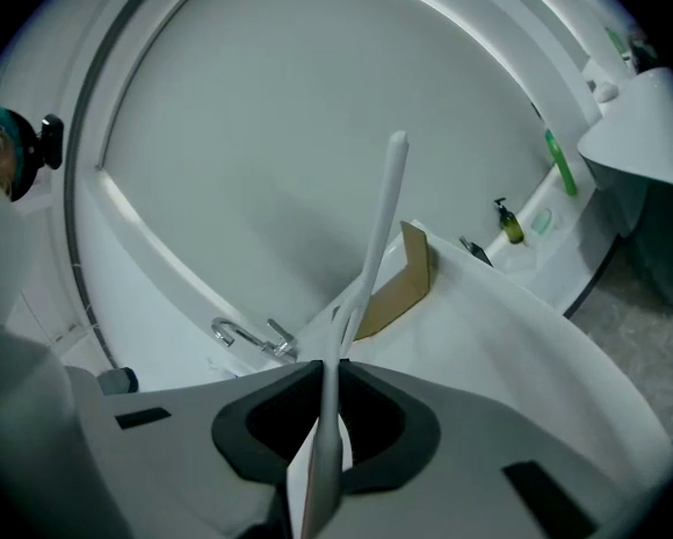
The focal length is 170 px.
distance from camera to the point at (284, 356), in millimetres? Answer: 475 millimetres
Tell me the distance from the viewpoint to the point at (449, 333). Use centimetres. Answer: 18.2 centimetres
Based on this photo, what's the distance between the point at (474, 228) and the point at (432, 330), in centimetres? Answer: 53.2 centimetres
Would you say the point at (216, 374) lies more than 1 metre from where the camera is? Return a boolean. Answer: false
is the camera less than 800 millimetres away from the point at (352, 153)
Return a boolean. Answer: true
